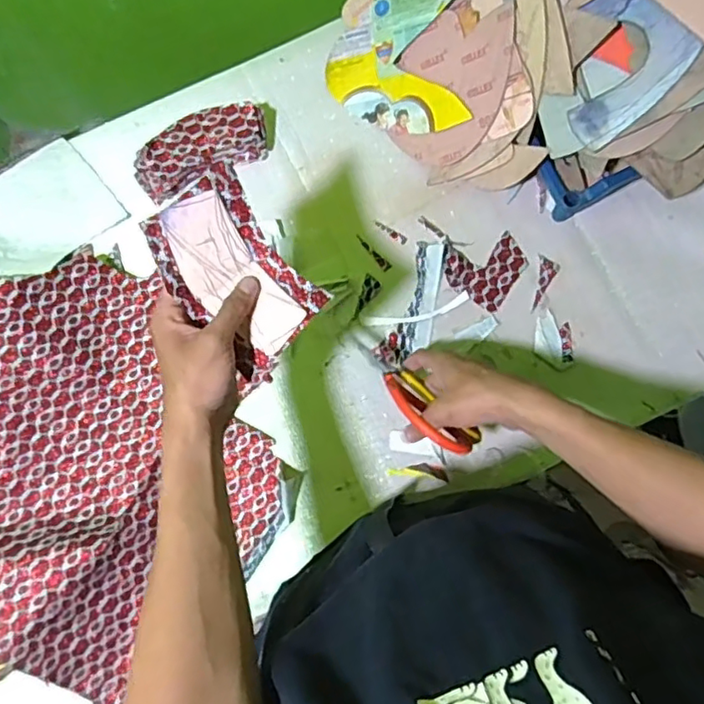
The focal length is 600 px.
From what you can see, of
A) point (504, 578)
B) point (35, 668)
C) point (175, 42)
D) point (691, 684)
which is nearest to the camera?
point (691, 684)

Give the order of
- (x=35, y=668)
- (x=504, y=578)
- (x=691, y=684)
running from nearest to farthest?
1. (x=691, y=684)
2. (x=504, y=578)
3. (x=35, y=668)

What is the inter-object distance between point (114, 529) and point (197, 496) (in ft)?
0.843

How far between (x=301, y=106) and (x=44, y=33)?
0.736 m

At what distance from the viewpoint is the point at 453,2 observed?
26.26 inches

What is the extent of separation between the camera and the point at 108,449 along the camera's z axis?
652 mm

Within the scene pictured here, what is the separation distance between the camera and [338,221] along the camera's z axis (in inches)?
27.92

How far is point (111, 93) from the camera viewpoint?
52.52 inches

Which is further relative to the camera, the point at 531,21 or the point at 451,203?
the point at 451,203

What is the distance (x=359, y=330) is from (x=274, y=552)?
259 mm

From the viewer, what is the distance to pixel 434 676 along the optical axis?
30.8cm

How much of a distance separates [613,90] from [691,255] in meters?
0.232

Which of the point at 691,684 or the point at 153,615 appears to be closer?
the point at 691,684

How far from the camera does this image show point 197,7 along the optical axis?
1.110 m

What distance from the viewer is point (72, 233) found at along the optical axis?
694 millimetres

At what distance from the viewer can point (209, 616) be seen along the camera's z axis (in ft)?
1.224

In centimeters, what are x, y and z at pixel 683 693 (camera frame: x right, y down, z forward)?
(13.7, 14.1, 25.4)

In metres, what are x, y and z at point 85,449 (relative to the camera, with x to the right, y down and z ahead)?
(-0.289, 0.105, 0.644)

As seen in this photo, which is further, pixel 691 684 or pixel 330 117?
pixel 330 117

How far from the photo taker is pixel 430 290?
69.7 cm

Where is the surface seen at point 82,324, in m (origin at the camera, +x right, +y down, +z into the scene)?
(-0.296, -0.031, 0.652)

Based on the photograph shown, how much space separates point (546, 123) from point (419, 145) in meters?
0.143

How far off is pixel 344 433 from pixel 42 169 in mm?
472
